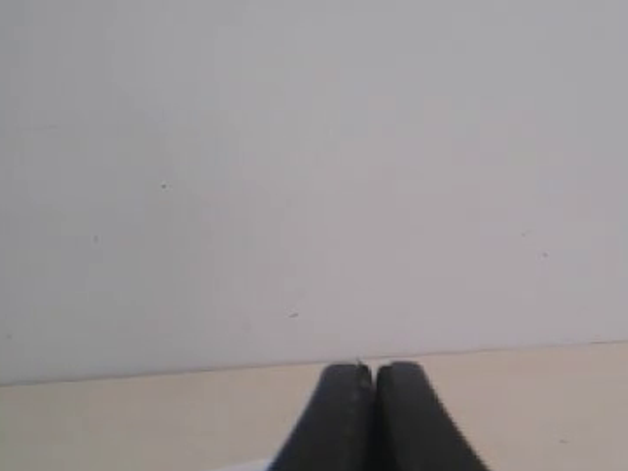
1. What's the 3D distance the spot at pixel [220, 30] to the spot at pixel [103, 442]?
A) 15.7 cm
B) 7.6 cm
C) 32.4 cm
C
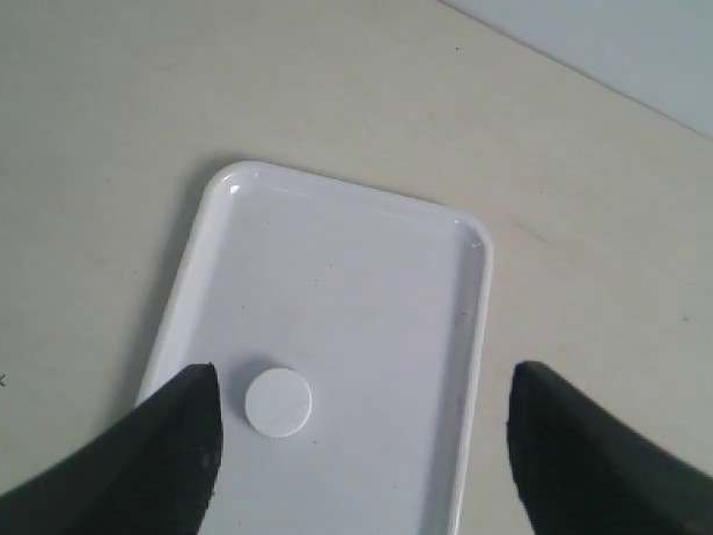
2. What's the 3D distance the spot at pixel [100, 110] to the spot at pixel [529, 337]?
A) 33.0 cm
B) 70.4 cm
A
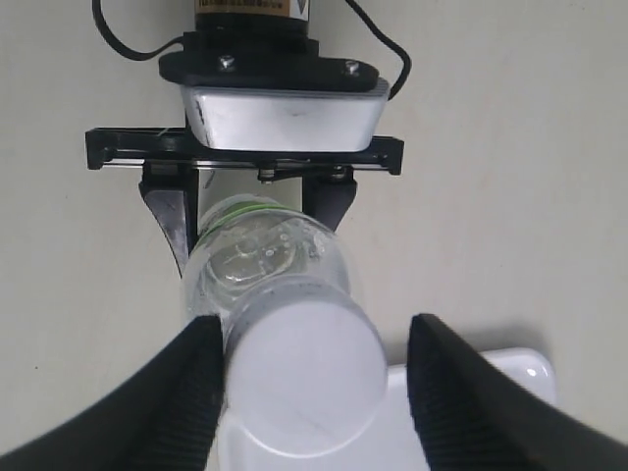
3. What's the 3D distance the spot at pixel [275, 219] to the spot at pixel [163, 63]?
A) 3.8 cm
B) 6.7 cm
B
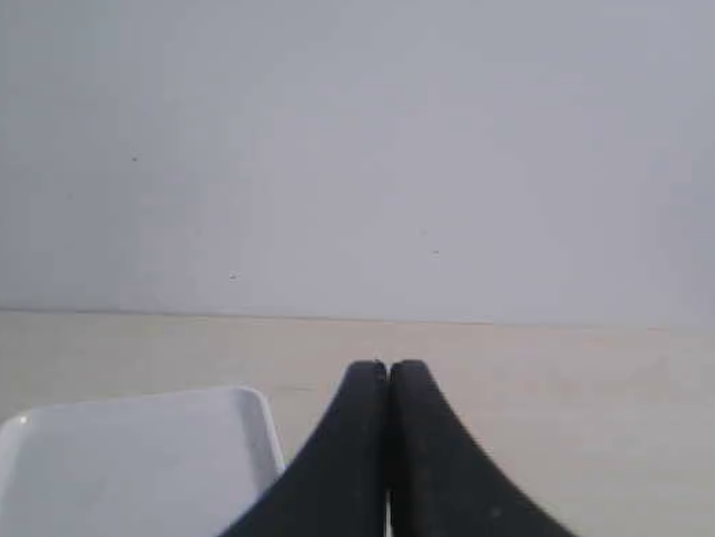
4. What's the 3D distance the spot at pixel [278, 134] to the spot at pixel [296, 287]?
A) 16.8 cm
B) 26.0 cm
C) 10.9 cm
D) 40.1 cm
A
